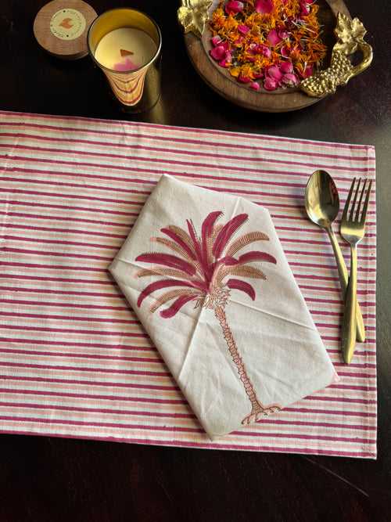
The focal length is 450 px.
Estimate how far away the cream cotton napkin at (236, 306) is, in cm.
50.6
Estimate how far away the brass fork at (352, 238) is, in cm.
55.1
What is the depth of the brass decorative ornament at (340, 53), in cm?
56.7
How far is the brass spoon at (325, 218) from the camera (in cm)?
55.3
